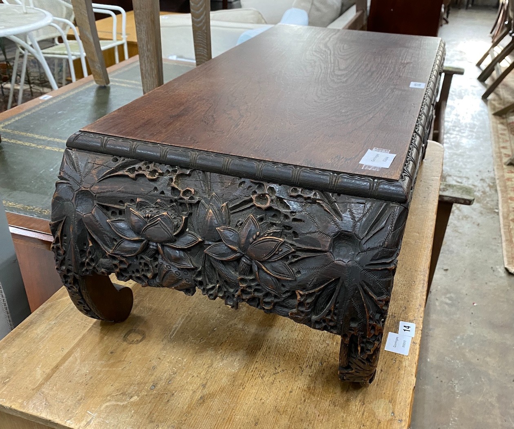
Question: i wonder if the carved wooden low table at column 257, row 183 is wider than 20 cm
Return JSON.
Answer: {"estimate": true}

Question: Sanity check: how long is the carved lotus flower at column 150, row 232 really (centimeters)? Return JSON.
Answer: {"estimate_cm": 13.3}

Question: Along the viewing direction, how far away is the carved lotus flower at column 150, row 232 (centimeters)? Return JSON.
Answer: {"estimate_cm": 87.9}

